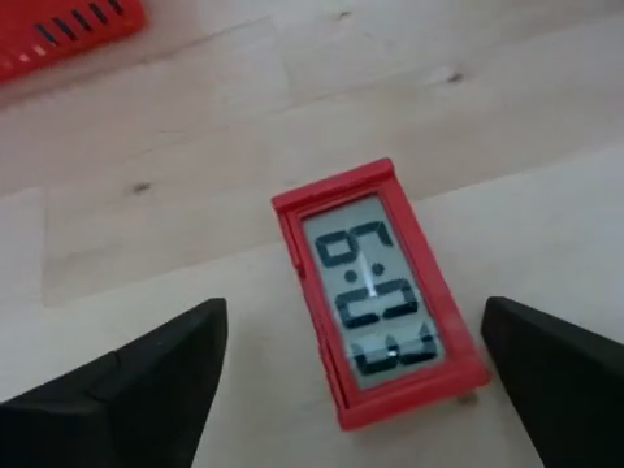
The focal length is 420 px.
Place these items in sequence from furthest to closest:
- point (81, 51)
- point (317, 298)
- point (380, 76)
point (81, 51) → point (380, 76) → point (317, 298)

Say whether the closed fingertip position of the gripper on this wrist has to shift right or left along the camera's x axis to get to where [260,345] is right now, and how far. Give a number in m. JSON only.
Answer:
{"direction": "left", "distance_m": 0.024}

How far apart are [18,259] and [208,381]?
7.4 cm

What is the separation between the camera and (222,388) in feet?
0.328

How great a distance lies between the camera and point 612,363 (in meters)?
0.067

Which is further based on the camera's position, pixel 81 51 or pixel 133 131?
pixel 81 51

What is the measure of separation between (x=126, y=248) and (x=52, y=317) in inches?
1.06

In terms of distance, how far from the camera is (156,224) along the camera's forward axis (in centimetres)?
11.9

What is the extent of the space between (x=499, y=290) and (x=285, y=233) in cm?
5.3

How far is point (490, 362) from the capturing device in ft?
0.305

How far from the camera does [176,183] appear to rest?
122 mm

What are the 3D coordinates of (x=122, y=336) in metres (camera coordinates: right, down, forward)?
(-0.049, 0.026, 0.109)

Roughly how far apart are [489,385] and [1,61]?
0.616ft

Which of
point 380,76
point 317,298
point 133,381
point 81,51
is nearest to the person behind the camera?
point 133,381

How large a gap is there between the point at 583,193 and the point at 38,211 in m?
0.151

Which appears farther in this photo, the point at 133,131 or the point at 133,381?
the point at 133,131

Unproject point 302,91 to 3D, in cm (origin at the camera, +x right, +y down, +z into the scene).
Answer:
(-0.3, -4.2, 12.5)

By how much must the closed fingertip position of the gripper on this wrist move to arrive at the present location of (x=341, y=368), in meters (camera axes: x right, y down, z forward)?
(-0.005, 0.010, -0.015)

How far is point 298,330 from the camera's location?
0.333 feet

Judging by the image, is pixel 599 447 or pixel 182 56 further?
pixel 182 56

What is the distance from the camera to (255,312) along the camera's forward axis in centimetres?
10.5

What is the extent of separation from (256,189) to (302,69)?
41 millimetres

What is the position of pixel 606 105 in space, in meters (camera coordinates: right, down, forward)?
(0.076, -0.033, 0.107)

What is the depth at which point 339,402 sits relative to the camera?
3.57 inches

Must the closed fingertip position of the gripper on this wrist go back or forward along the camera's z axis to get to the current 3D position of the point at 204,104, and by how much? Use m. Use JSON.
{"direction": "forward", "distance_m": 0.021}

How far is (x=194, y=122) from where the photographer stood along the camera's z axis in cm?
12.8

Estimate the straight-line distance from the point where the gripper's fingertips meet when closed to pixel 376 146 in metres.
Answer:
0.045
